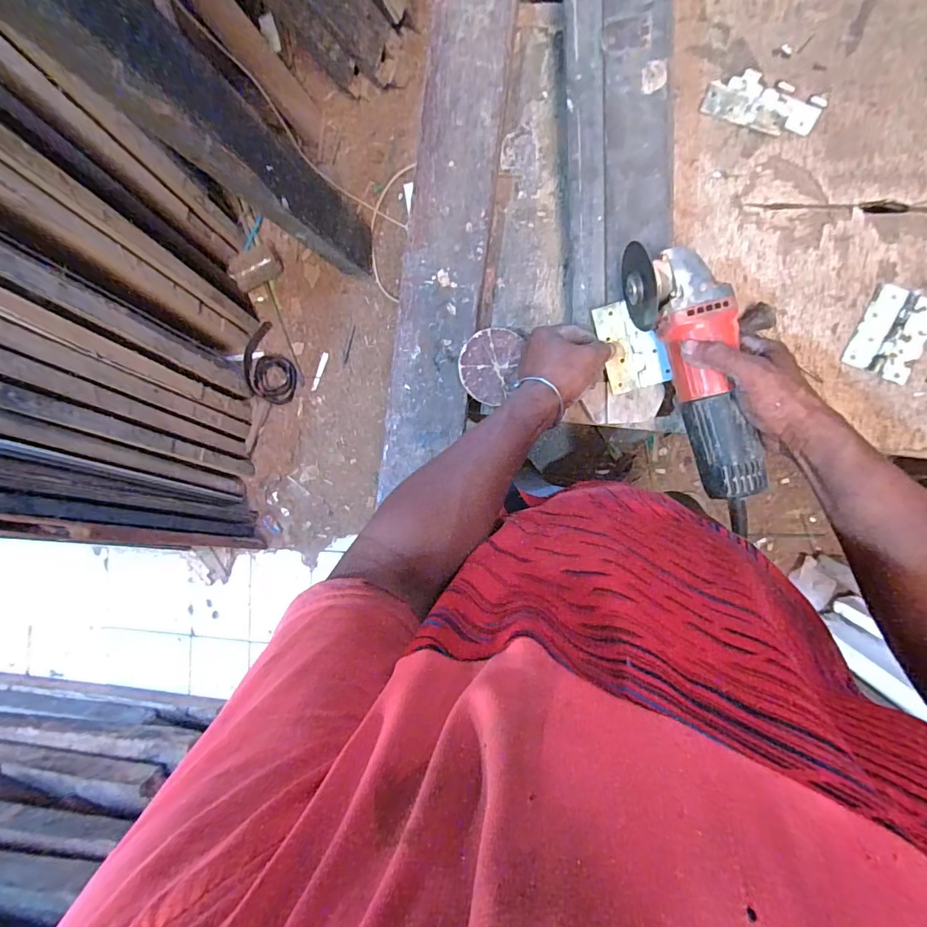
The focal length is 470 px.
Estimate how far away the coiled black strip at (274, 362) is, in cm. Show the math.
Edge pixels: (252, 334), (291, 401)
Physical size ≈ 21.9 cm
Size in the image = √((291 - 252)² + (401 - 334)²) = 78 px
Depth = focal length × physical size / size in the image = 470 × 21.9 / 78 = 132.0 cm
